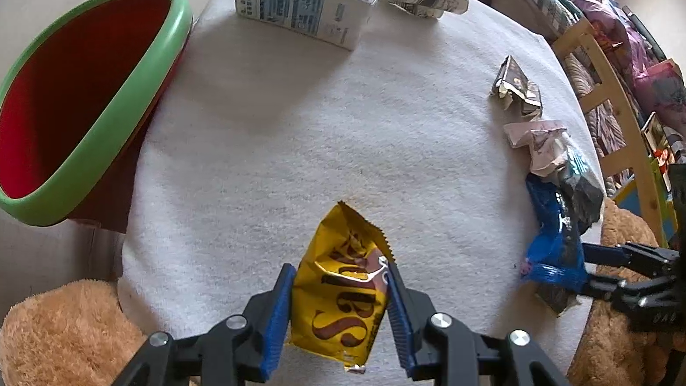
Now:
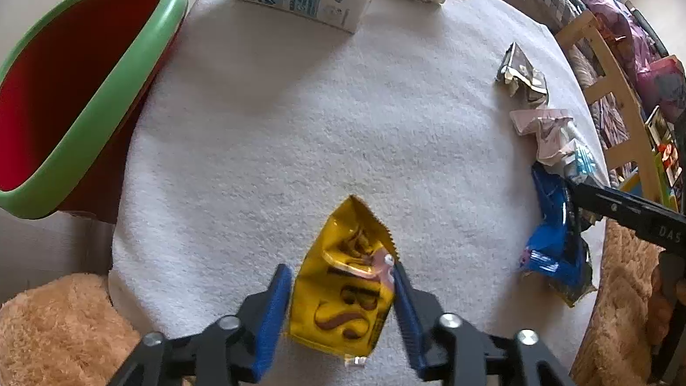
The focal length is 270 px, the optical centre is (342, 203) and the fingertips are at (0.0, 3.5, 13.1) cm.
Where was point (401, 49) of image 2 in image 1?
[398, 66]
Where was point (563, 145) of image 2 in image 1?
[557, 155]
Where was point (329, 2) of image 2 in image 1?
[329, 21]
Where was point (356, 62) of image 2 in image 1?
[354, 80]
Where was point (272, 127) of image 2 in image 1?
[274, 144]
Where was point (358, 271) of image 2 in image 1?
[353, 279]
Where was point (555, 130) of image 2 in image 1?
[548, 141]
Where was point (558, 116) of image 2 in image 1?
[552, 128]
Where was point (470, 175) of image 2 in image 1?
[464, 188]
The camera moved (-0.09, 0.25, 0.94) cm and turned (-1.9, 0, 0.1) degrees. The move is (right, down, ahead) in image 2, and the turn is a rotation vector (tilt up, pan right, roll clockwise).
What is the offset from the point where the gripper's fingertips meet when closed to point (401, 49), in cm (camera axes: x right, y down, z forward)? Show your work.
Same point in image 1: (398, 66)
Lens distortion: too large to triangulate
Depth by eye ≈ 18.5 cm
Right of the camera ≈ 4.6 cm
Down from the camera ≈ -12.2 cm
Offset = (right, down, depth) − fingertips = (4.6, -12.2, 18.5) − (0.0, 3.5, 13.1) = (4.6, -15.7, 5.4) cm
Would closing now pinch that exact spot? no
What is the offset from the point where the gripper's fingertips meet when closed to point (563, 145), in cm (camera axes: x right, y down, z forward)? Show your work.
Same point in image 1: (557, 155)
Lens distortion: too large to triangulate
Depth by eye ≈ 17.2 cm
Right of the camera ≈ 19.2 cm
Down from the camera ≈ -5.1 cm
Offset = (right, down, depth) − fingertips = (19.2, -5.1, 17.2) − (0.0, 3.5, 13.1) = (19.2, -8.6, 4.1) cm
Would closing now pinch that exact spot? no
